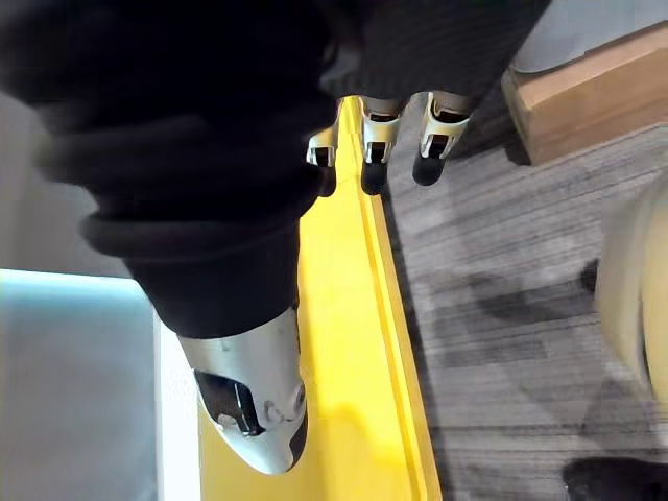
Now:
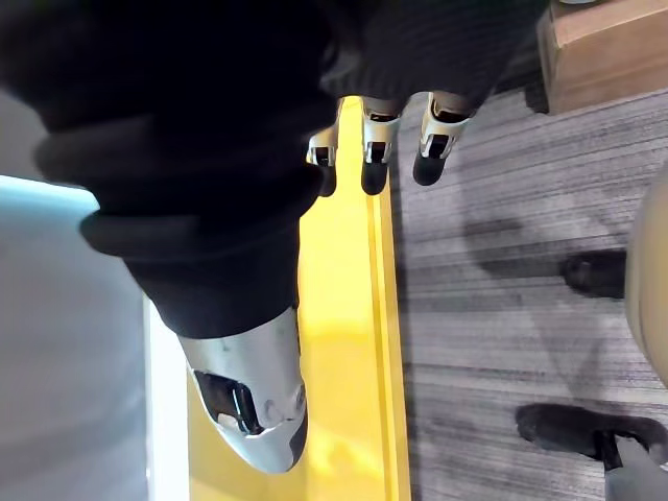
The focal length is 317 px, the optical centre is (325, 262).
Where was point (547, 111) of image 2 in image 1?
[529, 163]
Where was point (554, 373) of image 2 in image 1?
[595, 423]
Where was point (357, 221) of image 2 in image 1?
[364, 282]
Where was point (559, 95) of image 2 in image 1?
[538, 148]
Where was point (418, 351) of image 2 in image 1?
[443, 412]
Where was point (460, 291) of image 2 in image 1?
[479, 343]
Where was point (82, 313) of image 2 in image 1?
[94, 401]
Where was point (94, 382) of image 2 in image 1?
[104, 476]
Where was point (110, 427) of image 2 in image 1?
out of view
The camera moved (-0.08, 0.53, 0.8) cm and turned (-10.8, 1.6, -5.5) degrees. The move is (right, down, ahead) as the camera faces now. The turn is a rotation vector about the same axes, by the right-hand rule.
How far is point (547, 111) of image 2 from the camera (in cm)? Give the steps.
In image 1: (529, 163)
Lens distortion: small
With the camera's turn undone = (529, 163) rotated by (10.8, -1.6, 5.5) degrees = (543, 117)
Disparity in y = 117 - 111 = 6 px, too small to triangulate
Estimated depth ≈ 52.9 cm
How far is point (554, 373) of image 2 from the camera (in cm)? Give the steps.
In image 1: (595, 423)
Lens distortion: small
With the camera's turn undone = (595, 423) rotated by (10.8, -1.6, 5.5) degrees = (548, 373)
Disparity in x = 548 - 554 = -6 px, too small to triangulate
Estimated depth ≈ 51.6 cm
